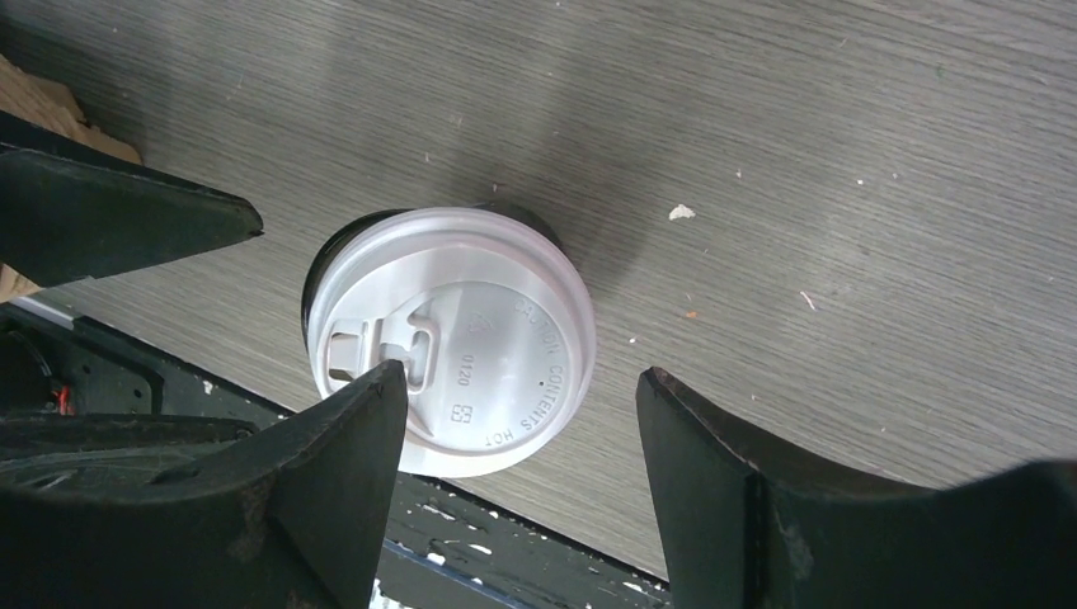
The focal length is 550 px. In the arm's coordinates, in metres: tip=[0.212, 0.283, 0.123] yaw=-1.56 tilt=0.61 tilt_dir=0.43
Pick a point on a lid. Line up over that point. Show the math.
Lid: at (454, 297)
Where the gripper would land: (534, 358)
Error right in the picture ≈ -0.021 m
Error up in the picture ≈ 0.019 m
Picture right, in the arm's axes = (cos(yaw), sin(yaw)) = (cos(-1.56), sin(-1.56)) = (0.011, -1.000)
Picture up, in the arm's axes = (-sin(yaw), cos(yaw)) = (1.000, 0.011)
Move = error right × picture right + error up × picture up = -0.021 × (0.011, -1.000) + 0.019 × (1.000, 0.011) = (0.019, 0.021) m
Target = tip + move = (0.212, 0.283) + (0.019, 0.021) = (0.231, 0.304) m
Distance to move = √(0.019² + 0.021²) = 0.028 m
Lined up before moving (within 0.02 m)? 0.028 ≥ 0.02, so no
